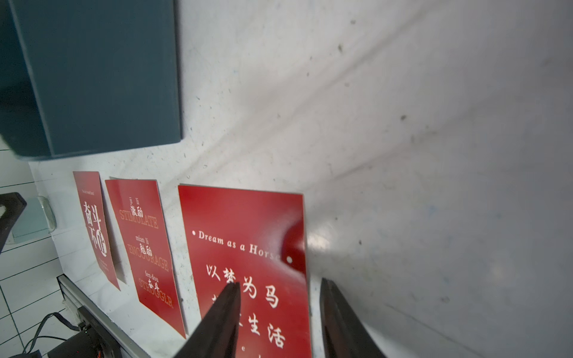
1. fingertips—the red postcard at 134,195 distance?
0.168 m
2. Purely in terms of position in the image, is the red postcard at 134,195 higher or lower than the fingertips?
higher
